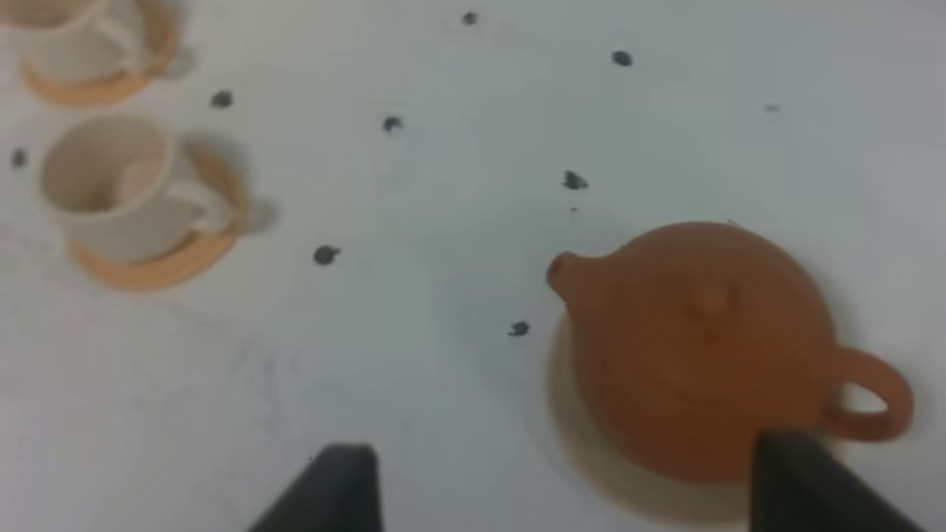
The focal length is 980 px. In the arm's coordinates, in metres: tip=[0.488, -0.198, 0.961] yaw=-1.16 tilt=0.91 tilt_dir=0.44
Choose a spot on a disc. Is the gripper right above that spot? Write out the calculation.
Disc: pixel (644, 490)
Where the gripper would land: below the image
Offset right in the image ≈ 0.032 m
Offset up in the image ≈ 0.058 m
Image right, in the arm's axes = (cos(yaw), sin(yaw)) = (cos(-1.16), sin(-1.16)) = (0.399, -0.917)
Image up, in the arm's axes = (-sin(yaw), cos(yaw)) = (0.917, 0.399)
Move = offset right × image right + offset up × image up = 0.032 × (0.399, -0.917) + 0.058 × (0.917, 0.399) = (0.066, -0.006) m
Target = tip + move = (0.488, -0.198) + (0.066, -0.006) = (0.554, -0.204) m
Length of the move = √(0.066² + (-0.006)²) = 0.066 m
Lined up (within 0.02 m)? 0.066 ≥ 0.02, so no
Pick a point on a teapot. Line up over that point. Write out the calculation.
Teapot: pixel (698, 350)
Where the gripper would land: below the image
Offset right in the image ≈ 0.045 m
Offset up in the image ≈ 0.083 m
Image right, in the arm's axes = (cos(yaw), sin(yaw)) = (cos(-1.16), sin(-1.16)) = (0.399, -0.917)
Image up, in the arm's axes = (-sin(yaw), cos(yaw)) = (0.917, 0.399)
Move = offset right × image right + offset up × image up = 0.045 × (0.399, -0.917) + 0.083 × (0.917, 0.399) = (0.094, -0.008) m
Target = tip + move = (0.488, -0.198) + (0.094, -0.008) = (0.582, -0.206) m
Length of the move = √(0.094² + (-0.008)²) = 0.094 m
Lined up before the move (within 0.02 m)? 0.094 ≥ 0.02, so no
